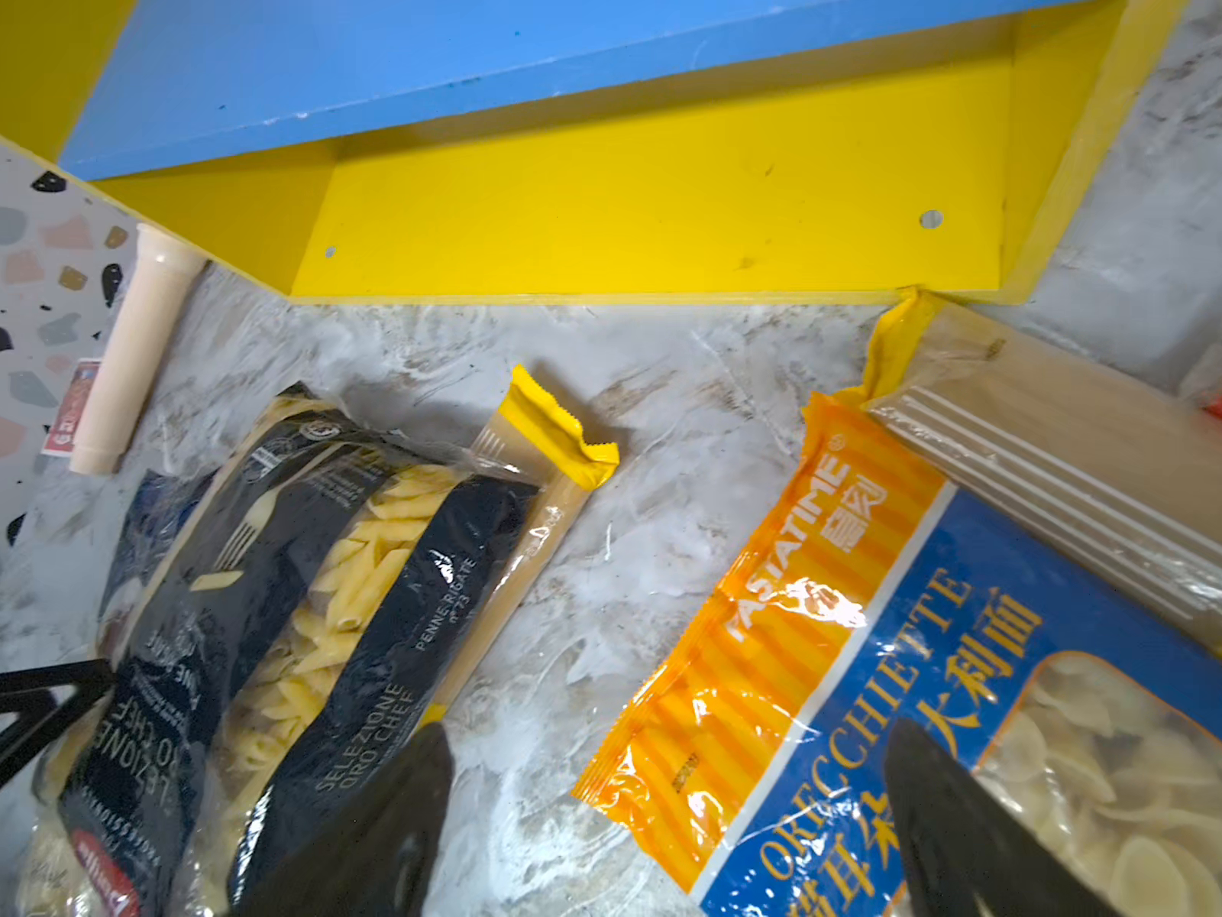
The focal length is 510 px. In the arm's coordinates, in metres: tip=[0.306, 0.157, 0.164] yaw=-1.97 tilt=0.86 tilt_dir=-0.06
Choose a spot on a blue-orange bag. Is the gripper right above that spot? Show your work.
Blue-orange bag: pixel (938, 675)
Going straight down, the gripper lands at: (766, 695)
Offset right in the image ≈ 0.058 m
Offset up in the image ≈ 0.007 m
Image right, in the arm's axes = (cos(yaw), sin(yaw)) = (cos(-1.97), sin(-1.97)) = (-0.389, -0.921)
Image up, in the arm's axes = (-sin(yaw), cos(yaw)) = (0.921, -0.389)
Move = offset right × image right + offset up × image up = 0.058 × (-0.389, -0.921) + 0.007 × (0.921, -0.389) = (-0.016, -0.056) m
Target = tip + move = (0.306, 0.157) + (-0.016, -0.056) = (0.290, 0.101) m
Distance to move = √((-0.016)² + (-0.056)²) = 0.058 m
Lined up (within 0.02 m)? 0.058 ≥ 0.02, so no
